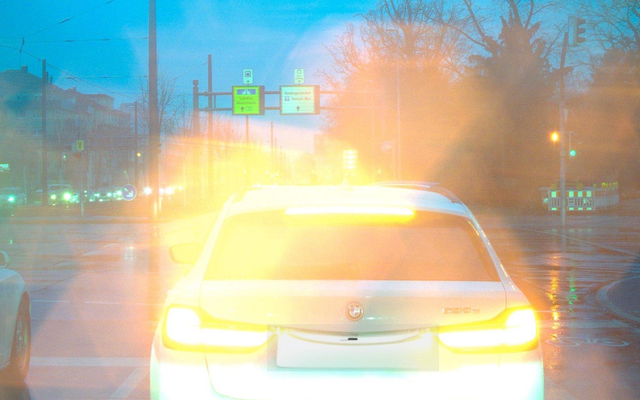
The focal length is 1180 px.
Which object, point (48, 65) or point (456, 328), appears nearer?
point (456, 328)

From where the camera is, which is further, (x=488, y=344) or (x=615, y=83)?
(x=615, y=83)

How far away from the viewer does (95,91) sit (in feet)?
146

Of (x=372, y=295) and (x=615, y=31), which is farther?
(x=615, y=31)

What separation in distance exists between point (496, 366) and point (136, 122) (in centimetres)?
4077

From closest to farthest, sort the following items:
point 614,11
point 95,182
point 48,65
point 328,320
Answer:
1. point 328,320
2. point 614,11
3. point 95,182
4. point 48,65

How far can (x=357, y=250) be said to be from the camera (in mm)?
4912

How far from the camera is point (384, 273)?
193 inches

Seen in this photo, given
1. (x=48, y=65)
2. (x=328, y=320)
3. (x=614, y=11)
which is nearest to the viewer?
(x=328, y=320)

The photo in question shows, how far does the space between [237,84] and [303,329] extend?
6479 cm

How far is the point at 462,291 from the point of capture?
488cm

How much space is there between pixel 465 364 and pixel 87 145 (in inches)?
1768

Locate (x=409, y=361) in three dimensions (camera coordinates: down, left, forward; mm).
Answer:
(654, -366, 4828)

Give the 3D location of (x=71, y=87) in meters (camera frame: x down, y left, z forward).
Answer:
(-4.55, 10.17, 48.45)

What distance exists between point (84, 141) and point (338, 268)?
44.9 meters

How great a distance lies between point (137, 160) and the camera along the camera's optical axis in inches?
1762

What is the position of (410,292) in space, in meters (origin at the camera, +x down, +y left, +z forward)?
(0.38, -0.37, 4.87)

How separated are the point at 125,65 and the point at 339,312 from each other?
1600 inches

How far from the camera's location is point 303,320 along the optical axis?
4870 millimetres

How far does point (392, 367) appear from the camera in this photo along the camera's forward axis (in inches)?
190

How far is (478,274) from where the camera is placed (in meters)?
4.95

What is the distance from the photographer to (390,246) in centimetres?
491

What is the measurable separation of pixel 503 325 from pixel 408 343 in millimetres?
399
